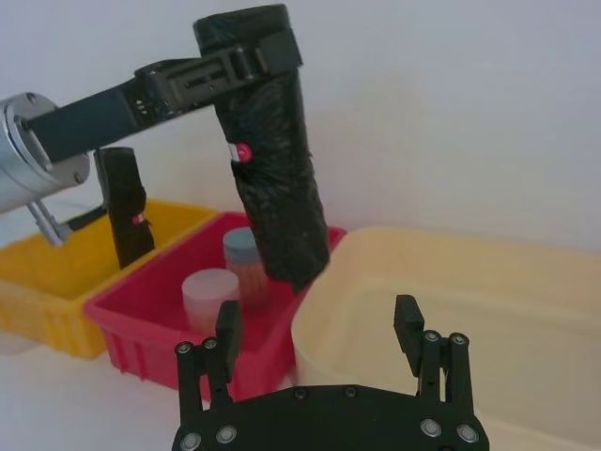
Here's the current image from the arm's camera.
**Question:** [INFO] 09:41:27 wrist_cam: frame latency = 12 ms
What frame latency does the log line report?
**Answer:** The log line reports a frame latency of 12 ms.

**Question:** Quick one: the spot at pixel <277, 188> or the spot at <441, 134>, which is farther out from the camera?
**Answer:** The spot at <441, 134>.

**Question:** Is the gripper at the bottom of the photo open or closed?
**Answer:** Open

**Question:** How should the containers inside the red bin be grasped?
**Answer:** Gently, around their sides

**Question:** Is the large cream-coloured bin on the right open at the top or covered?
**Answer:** Open at the top

